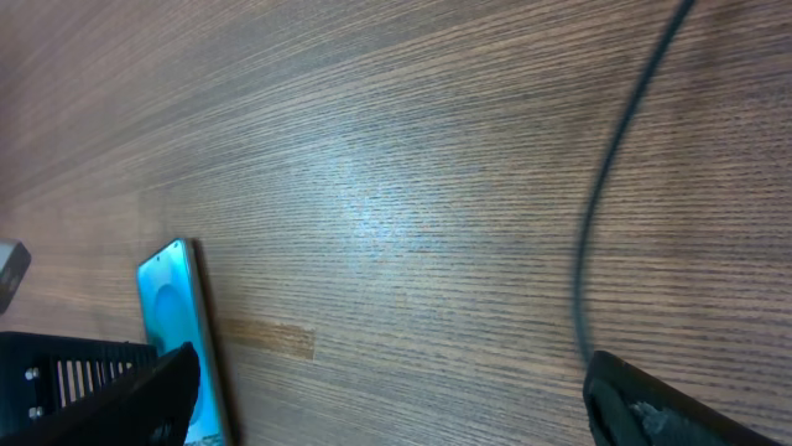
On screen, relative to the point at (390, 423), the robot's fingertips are higher.
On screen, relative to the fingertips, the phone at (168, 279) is higher.
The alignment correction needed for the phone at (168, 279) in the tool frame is 15 centimeters to the left and 8 centimeters down.
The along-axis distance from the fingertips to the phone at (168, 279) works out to 16 centimeters.
